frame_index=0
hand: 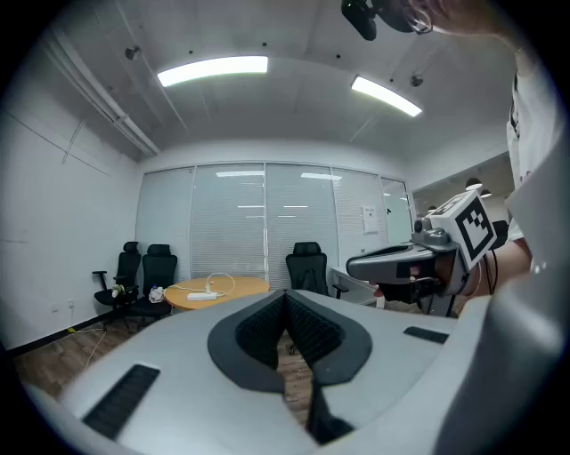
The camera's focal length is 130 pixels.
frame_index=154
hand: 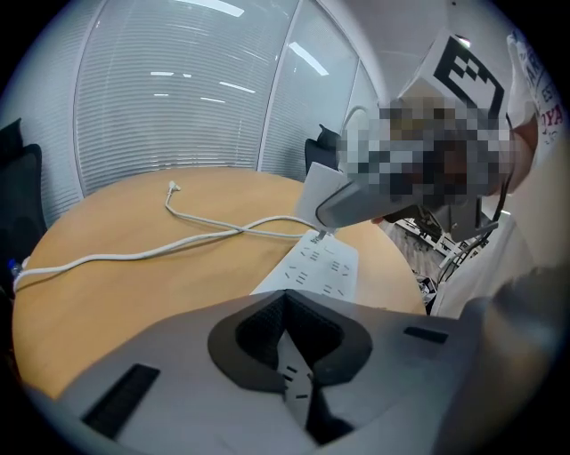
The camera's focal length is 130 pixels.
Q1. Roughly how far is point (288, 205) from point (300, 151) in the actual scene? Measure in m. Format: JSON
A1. {"estimate_m": 0.95}

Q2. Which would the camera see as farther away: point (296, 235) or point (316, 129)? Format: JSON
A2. {"estimate": "point (316, 129)"}

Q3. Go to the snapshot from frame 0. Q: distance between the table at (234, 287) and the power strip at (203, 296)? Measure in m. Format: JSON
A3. {"estimate_m": 0.37}

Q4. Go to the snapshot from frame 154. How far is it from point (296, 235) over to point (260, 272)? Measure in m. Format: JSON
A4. {"estimate_m": 0.10}

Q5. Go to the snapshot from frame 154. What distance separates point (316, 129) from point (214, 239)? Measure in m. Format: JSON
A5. {"estimate_m": 1.35}

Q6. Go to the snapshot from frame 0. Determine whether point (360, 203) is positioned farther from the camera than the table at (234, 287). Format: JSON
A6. {"estimate": true}

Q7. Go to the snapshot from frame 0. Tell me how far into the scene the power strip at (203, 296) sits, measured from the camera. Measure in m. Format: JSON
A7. {"estimate_m": 0.84}

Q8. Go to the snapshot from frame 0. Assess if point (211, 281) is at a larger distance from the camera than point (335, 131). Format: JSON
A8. {"estimate": false}

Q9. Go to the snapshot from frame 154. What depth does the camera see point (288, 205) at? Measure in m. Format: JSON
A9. {"estimate_m": 0.37}

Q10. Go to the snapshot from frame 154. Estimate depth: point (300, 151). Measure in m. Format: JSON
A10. {"estimate_m": 1.10}

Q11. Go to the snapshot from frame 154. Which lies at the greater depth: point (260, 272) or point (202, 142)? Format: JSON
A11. {"estimate": "point (202, 142)"}

